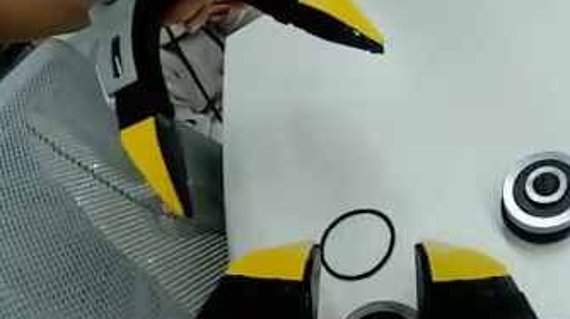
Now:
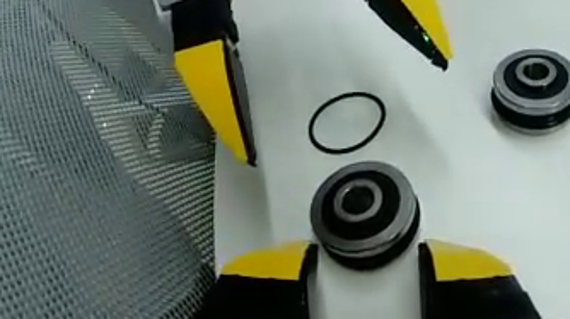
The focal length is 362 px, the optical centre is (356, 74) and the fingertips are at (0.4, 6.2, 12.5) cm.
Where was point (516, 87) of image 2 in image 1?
[528, 206]
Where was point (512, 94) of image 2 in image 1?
[524, 214]
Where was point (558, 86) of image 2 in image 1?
out of view
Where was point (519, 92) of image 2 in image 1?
[533, 212]
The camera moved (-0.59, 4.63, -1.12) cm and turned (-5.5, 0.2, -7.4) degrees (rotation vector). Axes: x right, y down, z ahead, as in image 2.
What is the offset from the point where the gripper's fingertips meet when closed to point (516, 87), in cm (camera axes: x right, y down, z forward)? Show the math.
In image 1: (528, 206)
Lens distortion: too large to triangulate
Estimated depth ≈ 15.2 cm
Right of the camera ≈ 7.2 cm
Down from the camera ≈ 0.6 cm
Offset = (right, down, depth) − fingertips = (7.2, 0.6, 15.2) − (0.4, 6.2, 12.5) = (6.8, -5.6, 2.7) cm
Between the fingers? no
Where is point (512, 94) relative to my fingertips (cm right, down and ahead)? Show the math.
In image 1: (524, 214)
Lens distortion: too large to triangulate
Estimated depth ≈ 15.0 cm
Right of the camera ≈ 6.9 cm
Down from the camera ≈ 0.9 cm
Offset = (right, down, depth) − fingertips = (6.9, 0.9, 15.0) − (0.4, 6.2, 12.5) = (6.5, -5.3, 2.5) cm
Between the fingers? no
